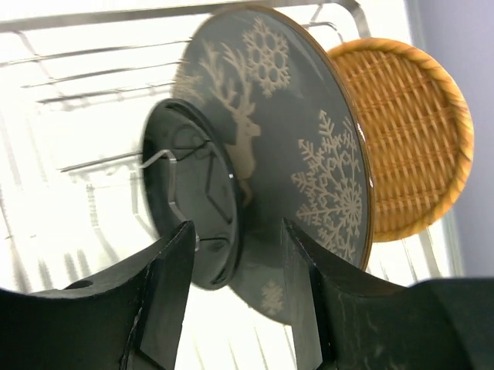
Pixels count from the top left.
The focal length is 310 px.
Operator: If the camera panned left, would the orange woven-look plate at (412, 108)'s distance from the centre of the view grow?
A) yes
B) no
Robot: A) yes
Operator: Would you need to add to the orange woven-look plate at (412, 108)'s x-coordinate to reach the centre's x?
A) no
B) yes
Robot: A) no
